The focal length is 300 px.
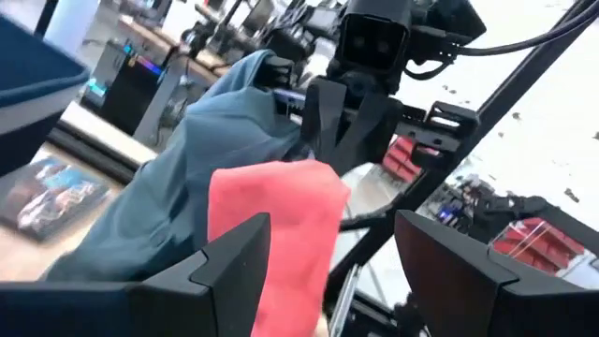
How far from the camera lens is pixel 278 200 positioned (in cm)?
17.7

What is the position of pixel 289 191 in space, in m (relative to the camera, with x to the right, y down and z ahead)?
(-0.007, 0.012, 0.175)

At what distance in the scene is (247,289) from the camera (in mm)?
80

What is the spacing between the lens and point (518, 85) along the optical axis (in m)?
0.532

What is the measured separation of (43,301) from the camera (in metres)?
0.035

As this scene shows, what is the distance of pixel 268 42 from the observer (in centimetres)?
54.6

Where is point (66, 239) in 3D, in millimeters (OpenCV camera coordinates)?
(-320, 93, 408)

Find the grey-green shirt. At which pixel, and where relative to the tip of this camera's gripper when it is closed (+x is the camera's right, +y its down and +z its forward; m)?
(207, 160), offset (-0.081, -0.027, 0.118)

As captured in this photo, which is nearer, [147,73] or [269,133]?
[269,133]

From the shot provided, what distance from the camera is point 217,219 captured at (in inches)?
7.33

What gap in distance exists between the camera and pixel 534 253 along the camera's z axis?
463.5 centimetres

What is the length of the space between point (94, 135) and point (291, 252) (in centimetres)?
62.8

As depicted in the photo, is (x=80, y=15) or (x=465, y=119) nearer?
(x=465, y=119)

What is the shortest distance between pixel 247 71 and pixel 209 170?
87 millimetres

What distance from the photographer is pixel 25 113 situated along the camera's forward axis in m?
0.201

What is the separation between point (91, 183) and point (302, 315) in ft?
1.599

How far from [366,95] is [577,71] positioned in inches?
168.36

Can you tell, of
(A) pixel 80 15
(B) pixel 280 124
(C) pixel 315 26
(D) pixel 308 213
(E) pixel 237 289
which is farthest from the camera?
(A) pixel 80 15
